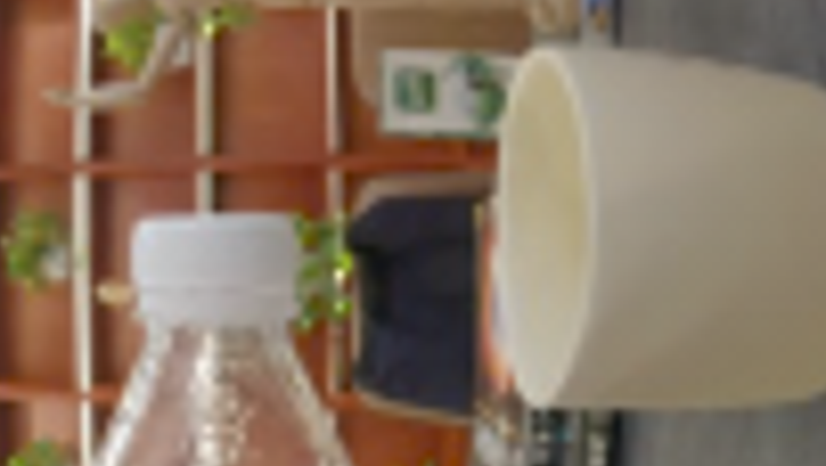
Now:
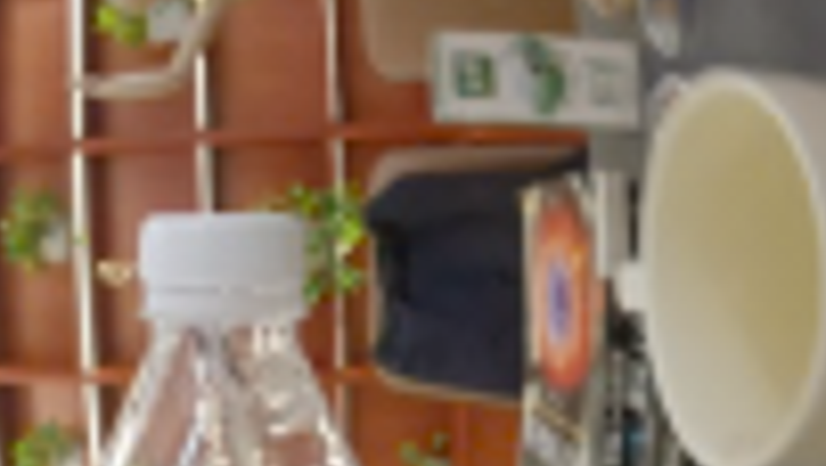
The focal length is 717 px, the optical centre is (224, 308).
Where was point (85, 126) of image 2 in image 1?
[90, 149]
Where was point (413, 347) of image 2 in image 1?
[389, 365]
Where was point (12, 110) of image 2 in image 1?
[19, 130]
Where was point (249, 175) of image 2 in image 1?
[248, 202]
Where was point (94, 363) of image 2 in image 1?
[89, 381]
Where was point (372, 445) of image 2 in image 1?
out of view
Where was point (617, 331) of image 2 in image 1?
hidden
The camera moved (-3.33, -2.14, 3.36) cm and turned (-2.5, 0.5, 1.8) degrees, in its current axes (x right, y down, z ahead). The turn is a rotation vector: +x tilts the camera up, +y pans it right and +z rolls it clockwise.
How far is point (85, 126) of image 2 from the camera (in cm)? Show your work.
Match in image 1: (90, 149)
Lens distortion: small
With the camera's turn undone = (90, 149) rotated by (2.5, -0.5, -1.8) degrees = (77, 120)
Disparity in x = 77 - 85 = -8 px, too small to triangulate
Depth by eye ≈ 244.5 cm
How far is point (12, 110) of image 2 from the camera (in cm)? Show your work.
Match in image 1: (19, 130)
Lens distortion: too large to triangulate
Depth by eye ≈ 252.2 cm
